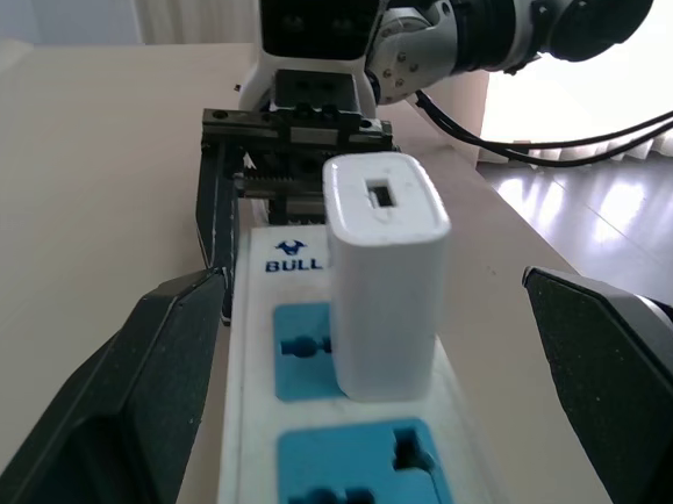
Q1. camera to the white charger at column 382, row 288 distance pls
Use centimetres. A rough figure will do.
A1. Around 9 cm.

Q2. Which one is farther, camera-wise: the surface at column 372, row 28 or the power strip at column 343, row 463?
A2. The surface at column 372, row 28, by depth.

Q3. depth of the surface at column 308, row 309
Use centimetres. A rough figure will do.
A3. Looks like 12 cm.

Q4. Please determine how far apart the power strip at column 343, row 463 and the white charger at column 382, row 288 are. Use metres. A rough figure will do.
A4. Looks like 0.04 m.

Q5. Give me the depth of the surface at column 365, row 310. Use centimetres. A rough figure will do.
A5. It's roughly 9 cm from the lens.

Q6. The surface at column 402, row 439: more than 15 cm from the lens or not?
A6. no

